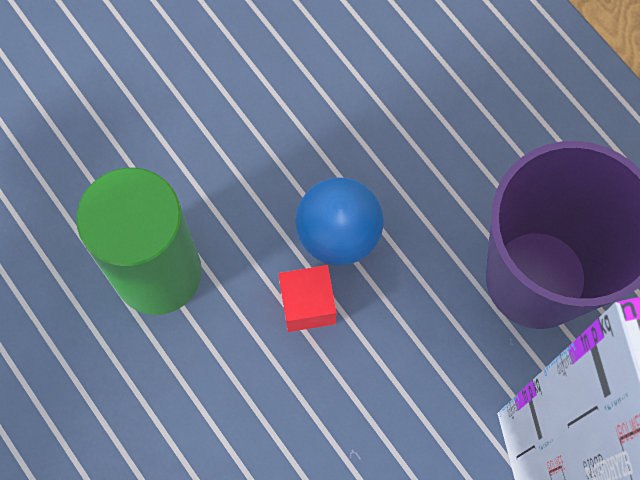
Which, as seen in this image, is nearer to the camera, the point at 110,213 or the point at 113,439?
the point at 110,213

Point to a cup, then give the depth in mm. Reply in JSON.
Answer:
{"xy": [564, 234], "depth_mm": 498}

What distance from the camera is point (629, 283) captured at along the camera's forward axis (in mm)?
419

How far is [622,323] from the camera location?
0.948 ft

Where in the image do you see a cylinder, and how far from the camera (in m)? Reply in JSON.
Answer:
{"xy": [140, 239], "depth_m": 0.421}

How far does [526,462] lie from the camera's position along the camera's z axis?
443 millimetres

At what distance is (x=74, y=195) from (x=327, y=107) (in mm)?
129

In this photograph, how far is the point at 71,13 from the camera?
1.783 ft

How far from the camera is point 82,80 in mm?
532

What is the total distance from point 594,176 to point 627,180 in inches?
0.64

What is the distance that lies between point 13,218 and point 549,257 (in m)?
0.252

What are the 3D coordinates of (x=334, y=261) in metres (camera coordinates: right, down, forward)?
(0.006, 0.010, 0.481)

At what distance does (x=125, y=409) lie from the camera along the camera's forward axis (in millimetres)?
484

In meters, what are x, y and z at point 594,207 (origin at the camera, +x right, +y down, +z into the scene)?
(0.118, -0.014, 0.466)

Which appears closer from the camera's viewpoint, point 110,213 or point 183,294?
point 110,213

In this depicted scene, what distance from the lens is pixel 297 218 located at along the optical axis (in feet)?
1.586

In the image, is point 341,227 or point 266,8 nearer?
point 341,227

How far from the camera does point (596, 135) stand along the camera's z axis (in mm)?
524

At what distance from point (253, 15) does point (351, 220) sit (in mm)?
136
